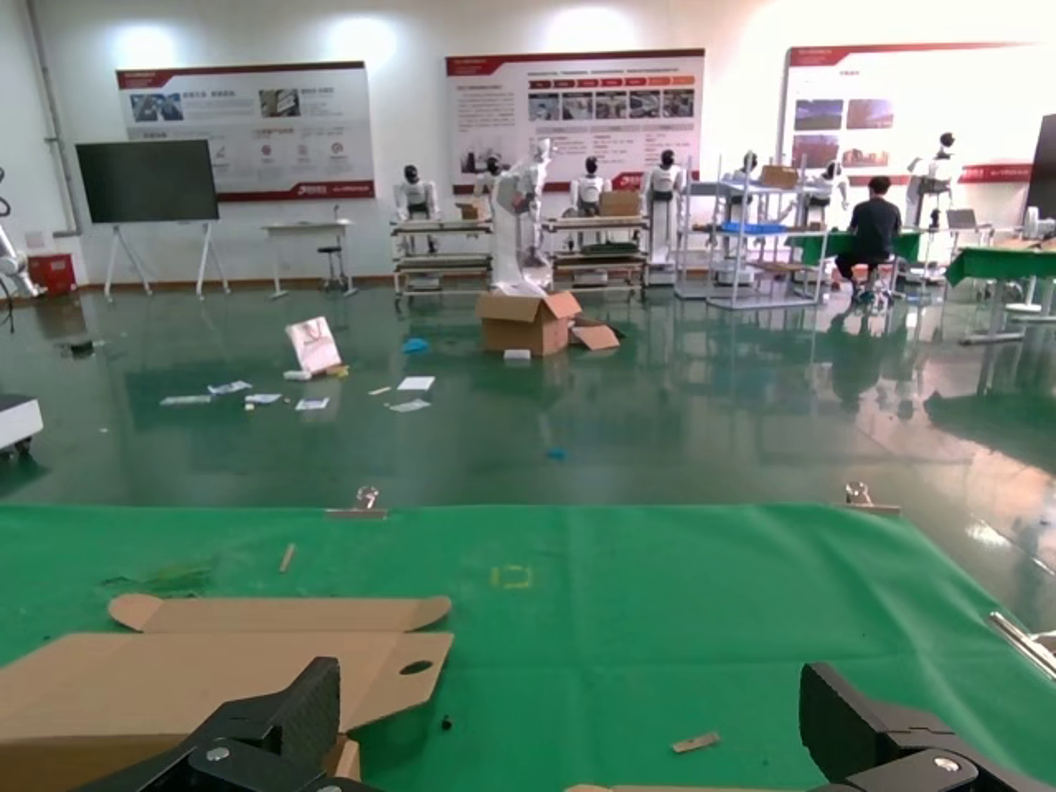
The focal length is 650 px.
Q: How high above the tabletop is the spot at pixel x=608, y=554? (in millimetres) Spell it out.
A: Zero millimetres
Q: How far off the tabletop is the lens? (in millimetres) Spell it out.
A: Three hundred forty-four millimetres
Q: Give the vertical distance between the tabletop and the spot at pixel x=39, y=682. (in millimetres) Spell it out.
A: Thirty-three millimetres
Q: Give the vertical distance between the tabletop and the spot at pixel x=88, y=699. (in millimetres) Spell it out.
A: Thirty-six millimetres
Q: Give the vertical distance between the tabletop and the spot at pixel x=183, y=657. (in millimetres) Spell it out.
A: Twenty-one millimetres
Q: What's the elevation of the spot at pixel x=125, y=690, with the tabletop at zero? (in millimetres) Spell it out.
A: Thirty-four millimetres
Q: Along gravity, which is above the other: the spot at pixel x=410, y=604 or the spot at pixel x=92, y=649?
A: The spot at pixel x=92, y=649
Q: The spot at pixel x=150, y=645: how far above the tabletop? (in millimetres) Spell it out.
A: Eighteen millimetres
